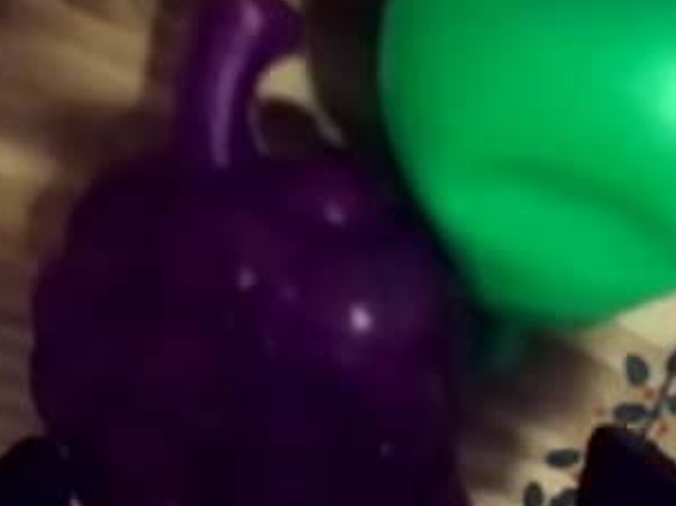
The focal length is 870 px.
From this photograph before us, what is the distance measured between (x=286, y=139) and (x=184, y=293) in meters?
0.05

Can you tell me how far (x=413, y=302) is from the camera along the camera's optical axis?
10.9 cm

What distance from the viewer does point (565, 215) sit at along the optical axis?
107 mm

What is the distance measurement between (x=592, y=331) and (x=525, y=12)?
8.8 centimetres

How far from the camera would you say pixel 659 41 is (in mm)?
91

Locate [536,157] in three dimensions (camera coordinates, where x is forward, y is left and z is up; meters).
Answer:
(0.101, -0.024, 0.011)

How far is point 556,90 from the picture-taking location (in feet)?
0.31

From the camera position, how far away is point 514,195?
0.11 metres

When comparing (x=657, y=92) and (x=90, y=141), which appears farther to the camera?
(x=90, y=141)

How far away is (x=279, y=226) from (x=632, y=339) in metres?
0.09

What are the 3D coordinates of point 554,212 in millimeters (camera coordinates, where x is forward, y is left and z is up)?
(108, -27, 5)

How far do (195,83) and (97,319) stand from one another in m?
0.03

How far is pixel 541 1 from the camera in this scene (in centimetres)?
9.4

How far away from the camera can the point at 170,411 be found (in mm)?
109

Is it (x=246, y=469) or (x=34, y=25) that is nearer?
(x=246, y=469)

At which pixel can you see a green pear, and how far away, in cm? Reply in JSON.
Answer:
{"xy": [607, 67], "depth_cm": 9.3}

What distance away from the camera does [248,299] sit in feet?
0.35

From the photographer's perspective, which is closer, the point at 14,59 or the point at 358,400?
the point at 358,400
